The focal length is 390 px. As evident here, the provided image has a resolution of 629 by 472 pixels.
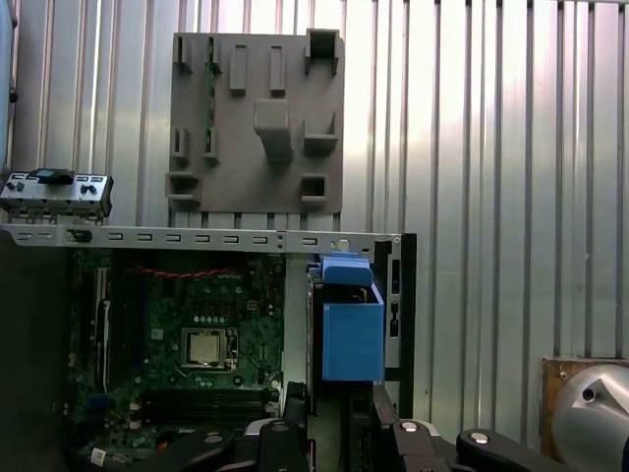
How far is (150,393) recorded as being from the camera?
43.8 centimetres

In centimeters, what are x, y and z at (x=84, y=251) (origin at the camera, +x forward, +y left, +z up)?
(44.4, 26.6, -1.2)

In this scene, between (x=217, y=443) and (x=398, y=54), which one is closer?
(x=217, y=443)

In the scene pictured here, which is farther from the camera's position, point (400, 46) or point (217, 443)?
point (400, 46)

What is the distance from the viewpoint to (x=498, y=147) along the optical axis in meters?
0.483

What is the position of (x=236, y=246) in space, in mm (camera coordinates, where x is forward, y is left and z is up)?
(296, 60, -4)

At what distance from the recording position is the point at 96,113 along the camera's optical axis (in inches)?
18.37

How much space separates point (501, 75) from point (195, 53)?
1.247 ft

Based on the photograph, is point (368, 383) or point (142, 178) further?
point (142, 178)

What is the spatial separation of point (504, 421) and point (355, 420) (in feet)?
1.454

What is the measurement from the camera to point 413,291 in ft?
0.994

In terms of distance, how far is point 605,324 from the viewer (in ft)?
1.575

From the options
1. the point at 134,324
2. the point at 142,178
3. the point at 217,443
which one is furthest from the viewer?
the point at 142,178

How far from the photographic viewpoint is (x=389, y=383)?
302mm

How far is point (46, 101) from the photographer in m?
0.465

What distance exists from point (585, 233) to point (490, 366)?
0.205 meters

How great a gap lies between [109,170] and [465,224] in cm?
43.8

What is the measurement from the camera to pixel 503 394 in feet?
1.554

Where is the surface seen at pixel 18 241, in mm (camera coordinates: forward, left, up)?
(291, 224, 0)

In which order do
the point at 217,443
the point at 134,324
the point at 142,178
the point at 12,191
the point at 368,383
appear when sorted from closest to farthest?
the point at 217,443, the point at 368,383, the point at 12,191, the point at 134,324, the point at 142,178

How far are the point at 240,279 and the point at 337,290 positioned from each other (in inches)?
13.10

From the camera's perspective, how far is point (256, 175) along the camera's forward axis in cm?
46.2

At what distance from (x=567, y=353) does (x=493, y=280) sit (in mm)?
129
